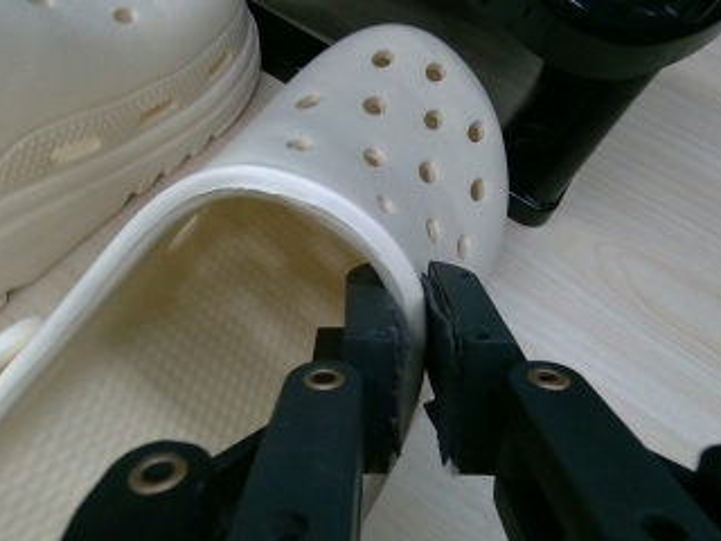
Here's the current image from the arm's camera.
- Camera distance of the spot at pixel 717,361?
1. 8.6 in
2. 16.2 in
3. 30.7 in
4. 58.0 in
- 1. 8.6 in
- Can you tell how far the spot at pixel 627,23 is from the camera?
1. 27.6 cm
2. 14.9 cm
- 2. 14.9 cm
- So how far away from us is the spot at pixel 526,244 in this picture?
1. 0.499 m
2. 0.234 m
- 2. 0.234 m
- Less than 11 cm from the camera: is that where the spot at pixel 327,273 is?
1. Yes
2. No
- 2. No
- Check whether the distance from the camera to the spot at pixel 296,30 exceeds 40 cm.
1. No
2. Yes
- 1. No
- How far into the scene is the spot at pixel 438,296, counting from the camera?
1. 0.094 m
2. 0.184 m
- 1. 0.094 m
